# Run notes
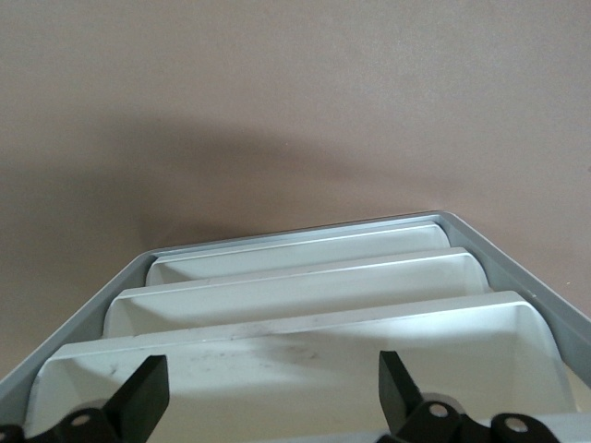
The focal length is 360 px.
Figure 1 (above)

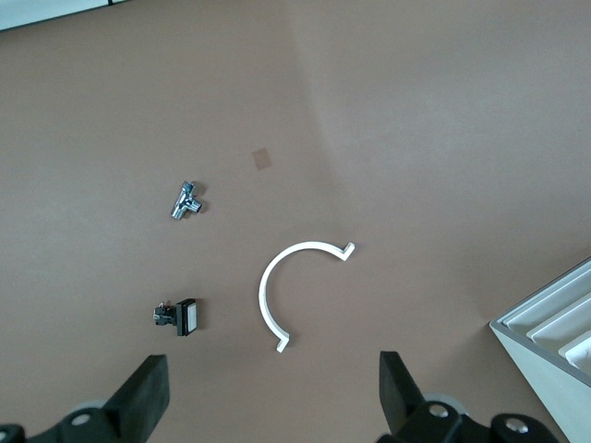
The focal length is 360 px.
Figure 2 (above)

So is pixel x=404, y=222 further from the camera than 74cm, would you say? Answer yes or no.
no
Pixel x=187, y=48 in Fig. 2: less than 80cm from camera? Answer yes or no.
yes
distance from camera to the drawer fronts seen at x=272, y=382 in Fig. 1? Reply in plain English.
The distance from the camera to the drawer fronts seen at x=272, y=382 in Fig. 1 comes out to 18.4cm.
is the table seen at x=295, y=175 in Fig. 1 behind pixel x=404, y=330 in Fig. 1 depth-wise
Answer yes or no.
yes
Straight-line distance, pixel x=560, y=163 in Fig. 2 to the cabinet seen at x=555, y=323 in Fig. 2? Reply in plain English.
Between pixel x=560, y=163 in Fig. 2 and the cabinet seen at x=555, y=323 in Fig. 2, the distance is 24.3cm.
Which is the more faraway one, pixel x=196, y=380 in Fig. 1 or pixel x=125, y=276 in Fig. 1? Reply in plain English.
When pixel x=196, y=380 in Fig. 1 and pixel x=125, y=276 in Fig. 1 are compared by camera distance, the farther is pixel x=125, y=276 in Fig. 1.
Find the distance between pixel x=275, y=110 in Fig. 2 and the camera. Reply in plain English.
Pixel x=275, y=110 in Fig. 2 has a depth from the camera of 54.4cm.
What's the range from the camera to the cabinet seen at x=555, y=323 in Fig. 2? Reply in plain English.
The distance between the lens and the cabinet seen at x=555, y=323 in Fig. 2 is 47.0cm.
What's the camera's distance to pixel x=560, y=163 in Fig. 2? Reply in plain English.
Judging by eye, pixel x=560, y=163 in Fig. 2 is 54.3cm from the camera.
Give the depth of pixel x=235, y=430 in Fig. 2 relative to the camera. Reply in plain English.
The z-distance from the camera to pixel x=235, y=430 in Fig. 2 is 56.6cm.
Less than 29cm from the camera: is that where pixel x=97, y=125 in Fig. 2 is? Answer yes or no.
no
